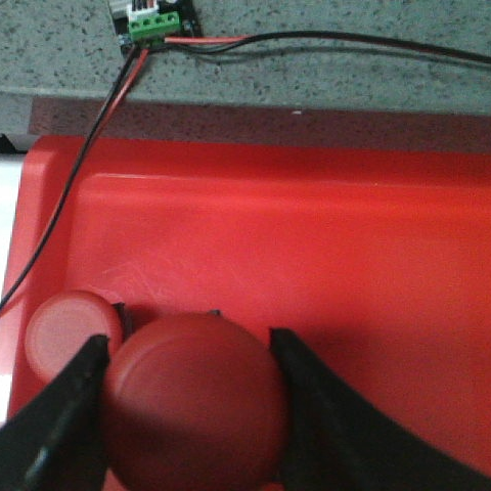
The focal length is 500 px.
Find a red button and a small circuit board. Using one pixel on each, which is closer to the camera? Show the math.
Red button: pixel (196, 408), depth: about 8.9 cm
Small circuit board: pixel (154, 18), depth: about 20.4 cm
Compare the depths: 8.9 < 20.4
Closer to the camera: red button
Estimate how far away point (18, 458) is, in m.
0.07
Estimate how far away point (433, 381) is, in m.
0.26
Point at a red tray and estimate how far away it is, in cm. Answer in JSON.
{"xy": [354, 247], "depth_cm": 28.2}
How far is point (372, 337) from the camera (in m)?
0.27
